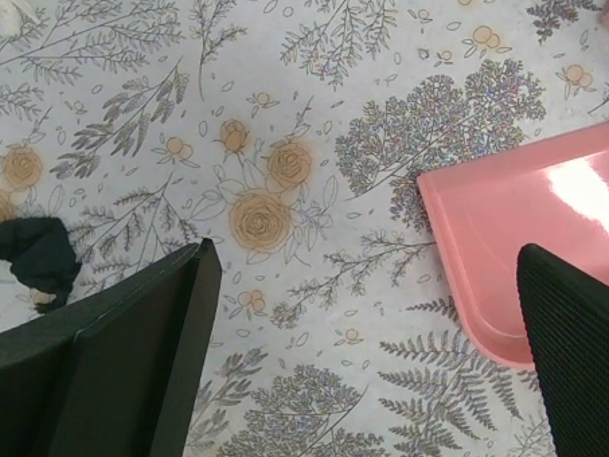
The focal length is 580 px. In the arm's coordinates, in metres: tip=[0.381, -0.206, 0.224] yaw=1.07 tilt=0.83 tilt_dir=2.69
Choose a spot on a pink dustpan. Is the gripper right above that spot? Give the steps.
Pink dustpan: pixel (573, 192)
Where the gripper would land: (387, 192)
Error right in the picture ≈ 0.113 m
Error up in the picture ≈ 0.000 m
Picture right, in the arm's axes = (cos(yaw), sin(yaw)) = (cos(1.07), sin(1.07)) = (0.480, 0.877)
Picture up, in the arm's axes = (-sin(yaw), cos(yaw)) = (-0.877, 0.480)
Move = error right × picture right + error up × picture up = 0.113 × (0.480, 0.877) + 0.000 × (-0.877, 0.480) = (0.054, 0.099) m
New position = tip + move = (0.381, -0.206) + (0.054, 0.099) = (0.435, -0.107) m
Distance to move = √(0.054² + 0.099²) = 0.113 m
Lined up (within 0.02 m)? 0.113 ≥ 0.02, so no
